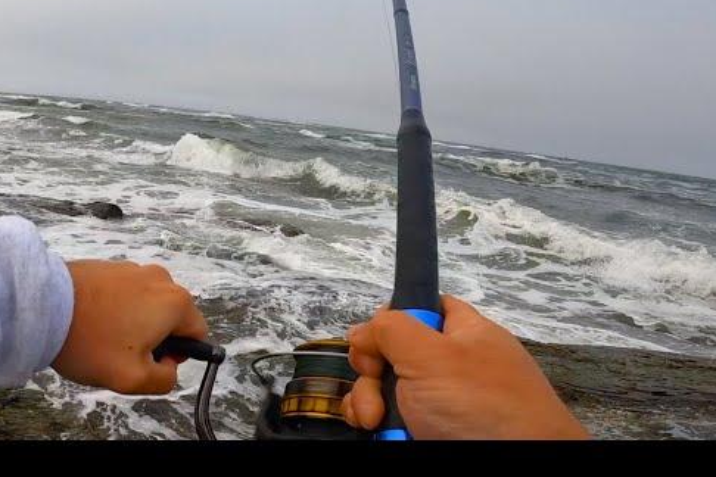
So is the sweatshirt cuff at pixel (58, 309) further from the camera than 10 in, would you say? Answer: Yes
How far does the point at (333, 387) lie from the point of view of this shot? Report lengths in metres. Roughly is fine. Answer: Roughly 0.66 m
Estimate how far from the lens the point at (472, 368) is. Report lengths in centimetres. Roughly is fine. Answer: Roughly 55 cm
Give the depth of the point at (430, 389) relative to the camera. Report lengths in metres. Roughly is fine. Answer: Roughly 0.54 m
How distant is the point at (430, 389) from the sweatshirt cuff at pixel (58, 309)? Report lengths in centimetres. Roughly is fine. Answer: Roughly 31 cm
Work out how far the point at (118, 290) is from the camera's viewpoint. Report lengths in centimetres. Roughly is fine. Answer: Roughly 52 cm
